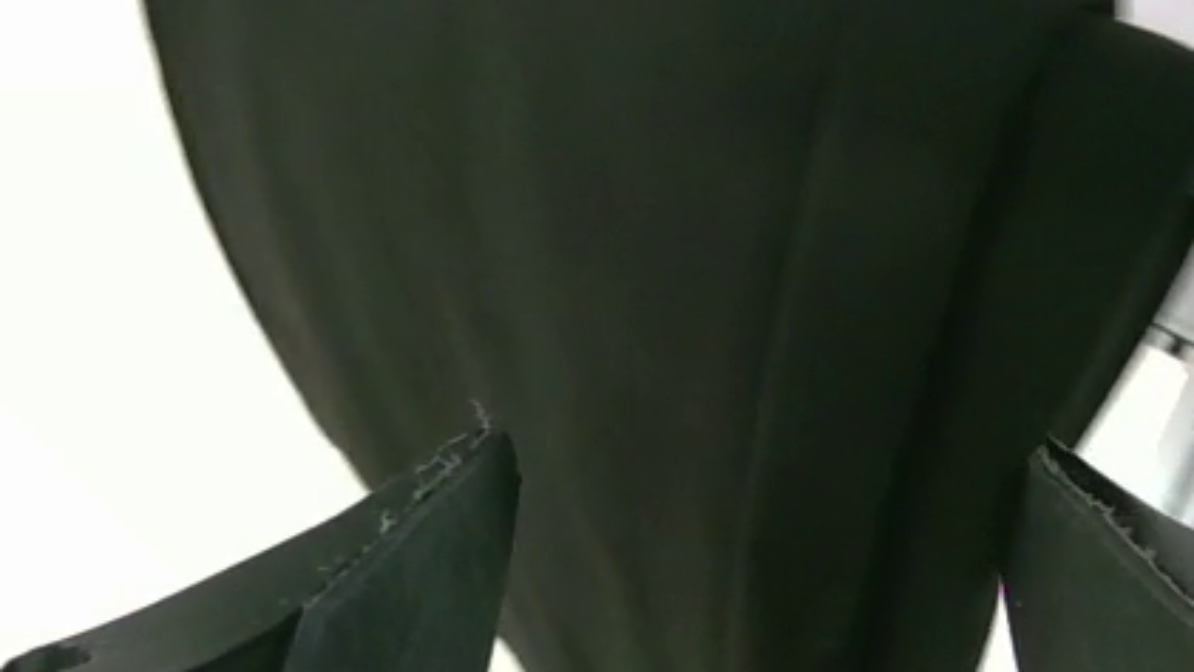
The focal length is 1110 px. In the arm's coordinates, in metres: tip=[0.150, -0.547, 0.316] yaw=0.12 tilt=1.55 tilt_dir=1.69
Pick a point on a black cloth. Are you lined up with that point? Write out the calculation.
Black cloth: at (628, 126)
Where the gripper would land if it went straight down: (747, 456)
Error right in the picture ≈ -0.018 m
Error up in the picture ≈ 0.039 m
Picture right, in the arm's axes = (cos(yaw), sin(yaw)) = (cos(0.12), sin(0.12)) = (0.993, 0.120)
Picture up, in the arm's axes = (-sin(yaw), cos(yaw)) = (-0.120, 0.993)
Move = error right * picture right + error up * picture up = -0.018 * (0.993, 0.120) + 0.039 * (-0.120, 0.993) = (-0.023, 0.037) m
New position = tip + move = (0.150, -0.547) + (-0.023, 0.037) = (0.127, -0.510) m
Distance to move = sqrt((-0.023)^2 + 0.037^2) = 0.044 m
Lined up (within 0.02 m)? 0.044 >= 0.02, so no
